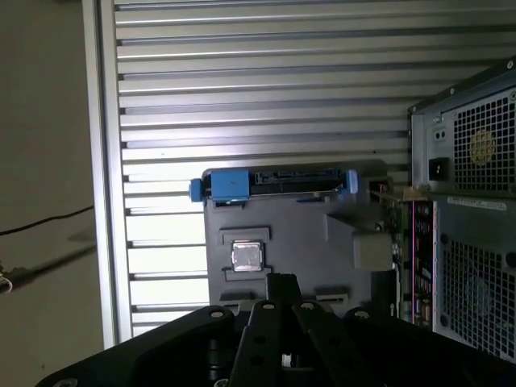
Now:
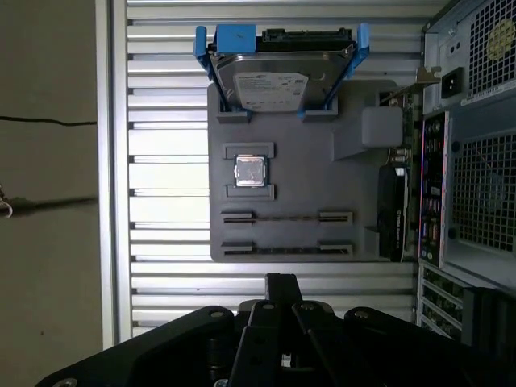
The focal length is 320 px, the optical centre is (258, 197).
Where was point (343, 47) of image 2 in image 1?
[333, 187]
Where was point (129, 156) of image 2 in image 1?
[127, 242]
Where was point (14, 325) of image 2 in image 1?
[15, 360]
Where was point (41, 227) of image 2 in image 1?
[38, 262]
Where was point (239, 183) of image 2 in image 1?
[236, 268]
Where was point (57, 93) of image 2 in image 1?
[49, 127]
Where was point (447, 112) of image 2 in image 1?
[435, 202]
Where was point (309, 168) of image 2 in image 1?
[304, 248]
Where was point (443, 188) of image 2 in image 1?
[434, 274]
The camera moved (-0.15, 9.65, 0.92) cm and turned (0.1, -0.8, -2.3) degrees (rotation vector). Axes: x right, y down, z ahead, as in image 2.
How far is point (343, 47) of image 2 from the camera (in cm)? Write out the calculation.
In image 1: (333, 187)
Lens distortion: small
Corrected for the turn = (333, 187) rotated by (-0.1, 0.8, 2.3) degrees = (338, 191)
Disparity in y = 191 - 47 = 144 px
Pixels from centre = 191 - 197 = -6 px
Depth = (focal length * move down - pixels from centre * move ahead) / disparity = (320 * 9.65 - (-6) * 0.92) / 144 = (3088 - (-5.52)) / 144 = 3093.52 / 144 = 21.5 cm
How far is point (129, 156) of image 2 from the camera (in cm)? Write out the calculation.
In image 1: (127, 242)
Lens distortion: small
Corrected for the turn = (127, 242) rotated by (-0.1, 0.8, 2.3) degrees = (130, 237)
Disparity in y = 237 - 156 = 81 px
Pixels from centre = 237 - 197 = 40 px
Depth = (focal length * move down - pixels from centre * move ahead) / disparity = (320 * 9.65 - 40 * 0.92) / 81 = (3088 - 36.8) / 81 = 3051.2 / 81 = 37.7 cm
